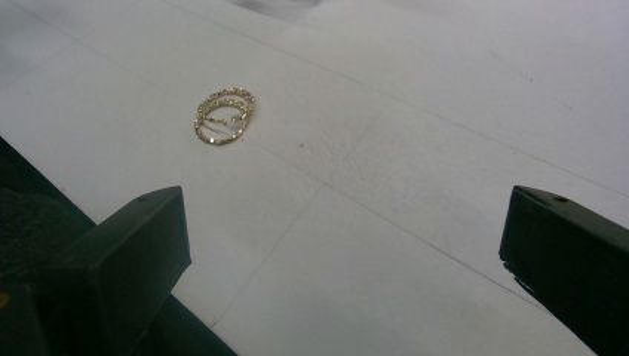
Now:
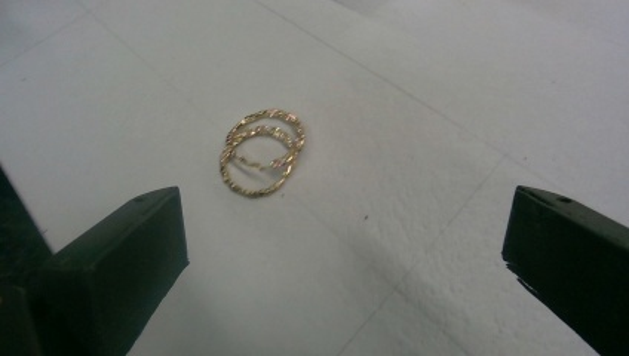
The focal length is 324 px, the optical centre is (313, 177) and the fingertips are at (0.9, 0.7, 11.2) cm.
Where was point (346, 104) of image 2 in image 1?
[282, 79]
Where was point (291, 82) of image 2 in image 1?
[241, 70]
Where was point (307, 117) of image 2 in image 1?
[255, 91]
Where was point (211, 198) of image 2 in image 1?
[190, 150]
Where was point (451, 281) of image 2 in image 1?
[361, 173]
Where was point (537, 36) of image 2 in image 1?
[411, 24]
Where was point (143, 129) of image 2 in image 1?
[132, 114]
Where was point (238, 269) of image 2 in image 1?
[214, 190]
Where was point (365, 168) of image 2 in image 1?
[299, 116]
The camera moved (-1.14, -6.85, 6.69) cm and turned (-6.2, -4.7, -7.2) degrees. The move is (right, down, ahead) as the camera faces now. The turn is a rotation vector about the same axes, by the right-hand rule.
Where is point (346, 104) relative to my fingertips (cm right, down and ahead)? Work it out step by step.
Same point in image 1: (282, 79)
Lens distortion: small
With the camera's turn undone = (282, 79) rotated by (6.2, 4.7, 7.2) degrees = (323, 38)
Parallax in y = 38 − 104 = -66 px
Pixels from centre = 38 − 177 = -139 px
Depth = (focal length × move down − pixels from centre × move ahead) / parallax = (324 × (-6.85) − (-139) × 6.69) / (-66) = (-2219.4 − (-929.91)) / (-66) = -1289.49 / (-66) = 19.5 cm
Right of the camera = (x − centre x) × depth / focal length = (346 − 313) × 19.5 / 324 = 2.0 cm
Down from the camera = (y − centre y) × depth / focal length = (104 − 177) × 19.5 / 324 = -4.4 cm
Offset = (right, down, depth) − fingertips = (2.0, -4.4, 19.5) − (0.9, 0.7, 11.2) = (1.1, -5.1, 8.3) cm
Between the fingers? no
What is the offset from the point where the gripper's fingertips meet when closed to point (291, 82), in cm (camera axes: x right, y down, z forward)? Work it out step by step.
Same point in image 1: (241, 70)
Lens distortion: small
With the camera's turn undone = (241, 70) rotated by (6.2, 4.7, 7.2) degrees = (282, 24)
Parallax in y = 24 − 82 = -58 px
Pixels from centre = 24 − 177 = -153 px
Depth = (focal length × move down − pixels from centre × move ahead) / parallax = (324 × (-6.85) − (-153) × 6.69) / (-58) = (-2219.4 − (-1023.57)) / (-58) = -1195.83 / (-58) = 20.6 cm
Right of the camera = (x − centre x) × depth / focal length = (291 − 313) × 20.6 / 324 = -1.4 cm
Down from the camera = (y − centre y) × depth / focal length = (82 − 177) × 20.6 / 324 = -6.0 cm
Offset = (right, down, depth) − fingertips = (-1.4, -6.0, 20.6) − (0.9, 0.7, 11.2) = (-2.3, -6.7, 9.4) cm
Between the fingers? no
